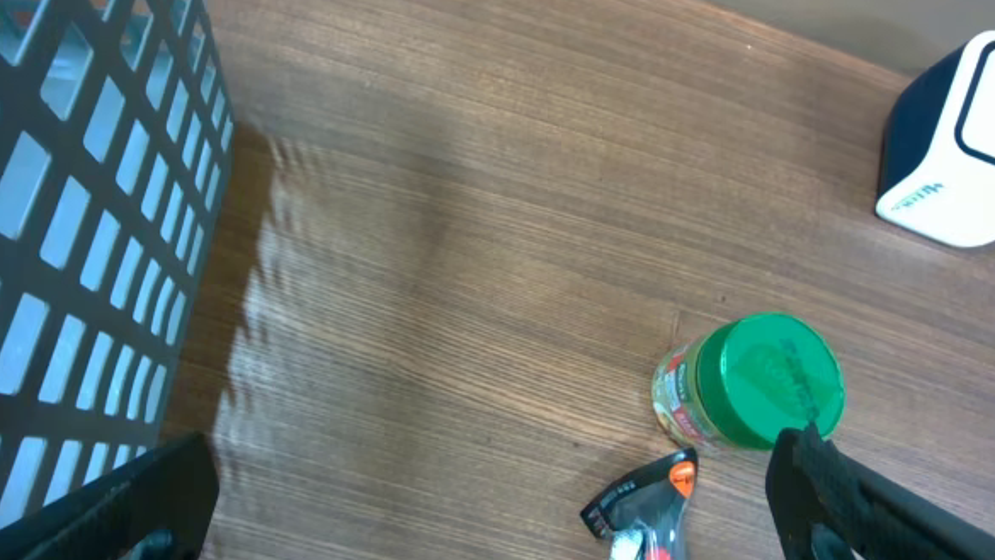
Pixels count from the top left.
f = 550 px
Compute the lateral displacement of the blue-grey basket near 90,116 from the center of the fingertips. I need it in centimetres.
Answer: 12.3 left
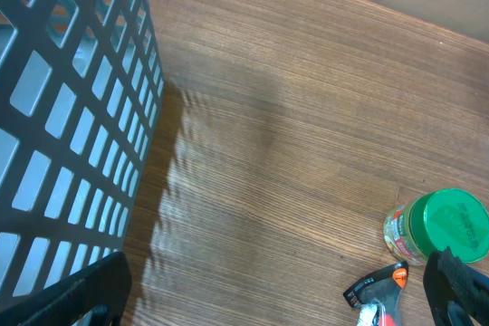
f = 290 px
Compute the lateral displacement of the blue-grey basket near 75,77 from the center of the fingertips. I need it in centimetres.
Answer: 10.6 left
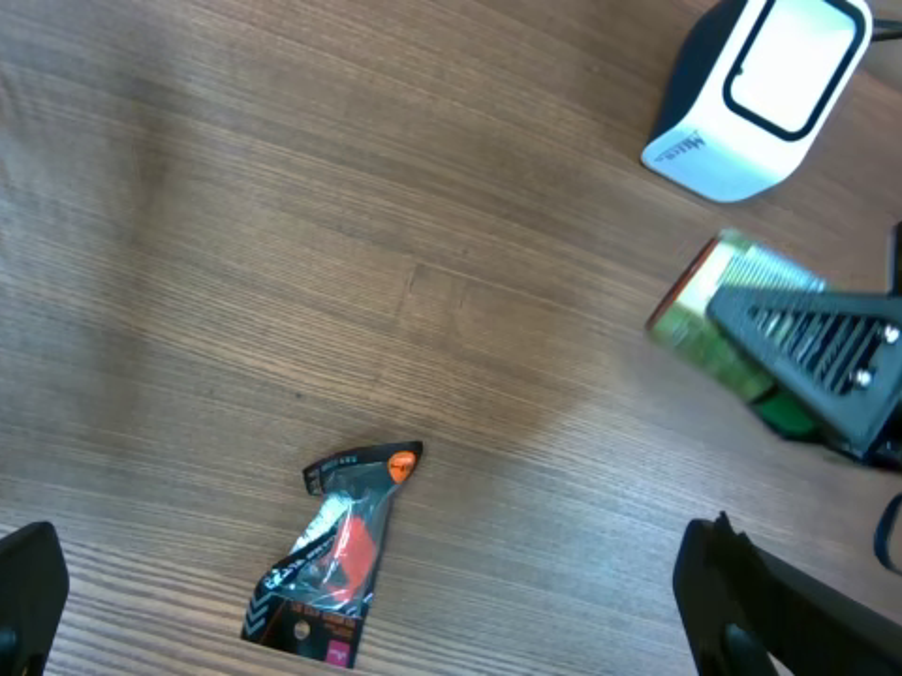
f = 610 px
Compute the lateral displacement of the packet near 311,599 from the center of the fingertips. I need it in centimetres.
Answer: 3.6 left
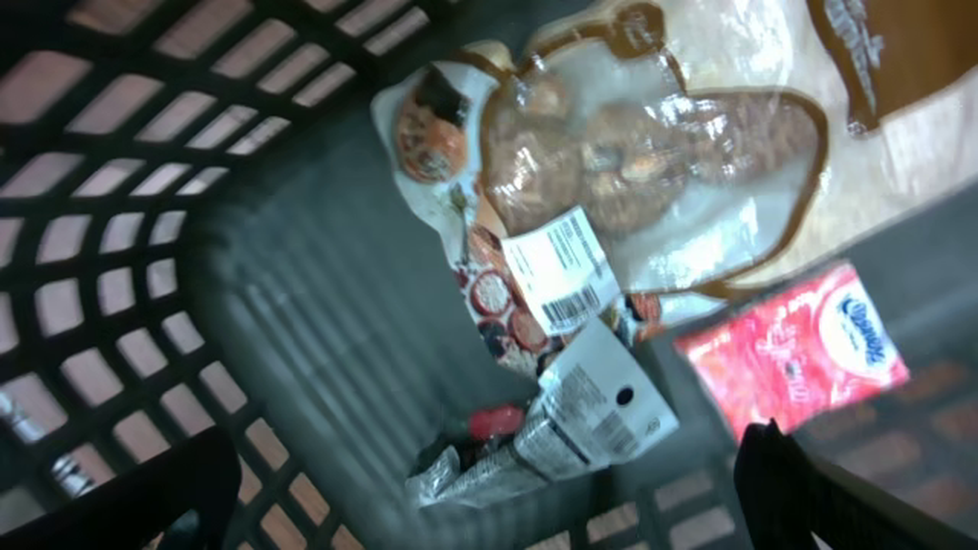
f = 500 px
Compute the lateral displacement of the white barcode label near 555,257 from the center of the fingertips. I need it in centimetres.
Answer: 2.8 right
